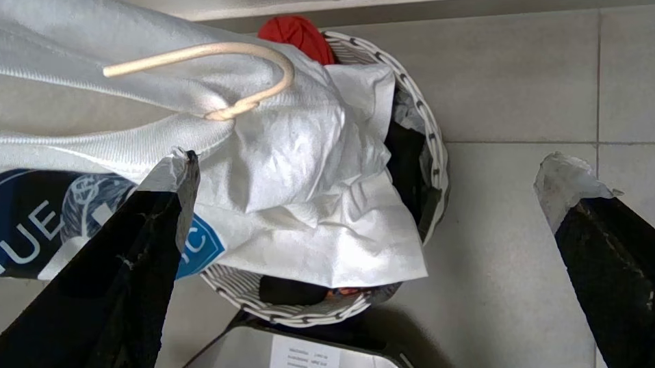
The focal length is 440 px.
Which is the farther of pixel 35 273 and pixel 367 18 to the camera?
pixel 367 18

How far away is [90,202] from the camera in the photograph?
0.237m

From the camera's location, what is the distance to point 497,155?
0.774m

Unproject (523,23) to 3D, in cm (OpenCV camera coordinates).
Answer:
(34.1, -27.9, 76.2)

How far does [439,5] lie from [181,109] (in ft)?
2.205

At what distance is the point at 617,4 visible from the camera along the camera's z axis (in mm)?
705

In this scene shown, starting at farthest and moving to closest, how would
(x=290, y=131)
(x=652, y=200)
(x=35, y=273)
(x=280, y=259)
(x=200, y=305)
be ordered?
(x=200, y=305) > (x=652, y=200) > (x=280, y=259) > (x=290, y=131) > (x=35, y=273)

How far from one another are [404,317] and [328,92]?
1.961 ft

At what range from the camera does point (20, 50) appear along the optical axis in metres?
0.167

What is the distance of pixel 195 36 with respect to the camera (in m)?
0.233

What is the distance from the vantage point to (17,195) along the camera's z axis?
209mm

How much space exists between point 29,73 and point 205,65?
0.277 ft

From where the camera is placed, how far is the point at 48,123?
0.196 metres

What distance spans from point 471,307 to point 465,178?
0.226m

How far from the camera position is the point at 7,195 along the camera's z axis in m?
0.206

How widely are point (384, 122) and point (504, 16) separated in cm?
43.3

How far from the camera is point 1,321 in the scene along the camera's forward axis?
117.8 cm

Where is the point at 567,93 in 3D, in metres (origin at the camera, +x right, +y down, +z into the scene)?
(0.404, -0.153, 0.736)

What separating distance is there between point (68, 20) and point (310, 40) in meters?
0.374

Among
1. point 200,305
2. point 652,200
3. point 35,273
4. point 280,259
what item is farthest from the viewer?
point 200,305

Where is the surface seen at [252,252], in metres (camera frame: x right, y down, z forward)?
(-0.067, 0.061, 0.401)

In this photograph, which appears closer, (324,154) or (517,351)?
(324,154)

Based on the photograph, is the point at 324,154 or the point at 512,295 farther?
the point at 512,295
